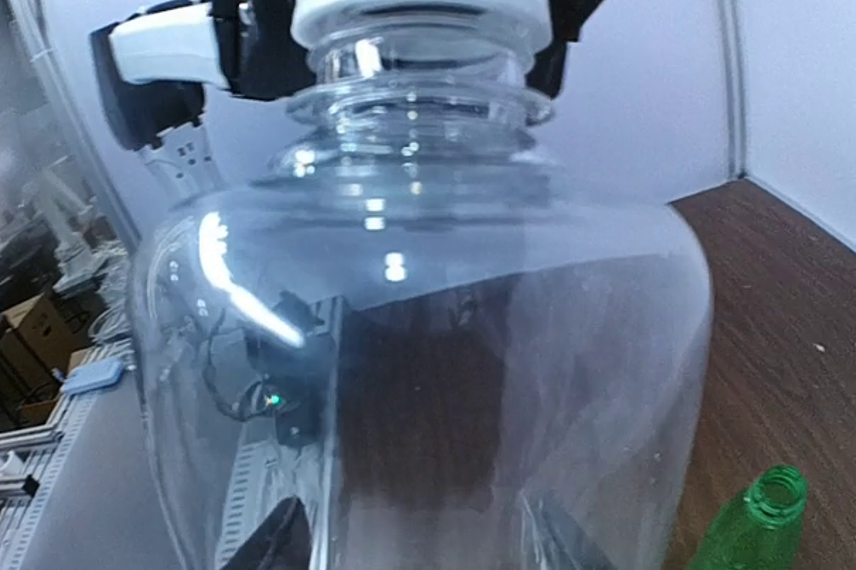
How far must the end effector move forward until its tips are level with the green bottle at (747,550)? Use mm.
38 mm

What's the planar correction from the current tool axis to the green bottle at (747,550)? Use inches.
right 6.8 in, down 4.6 in

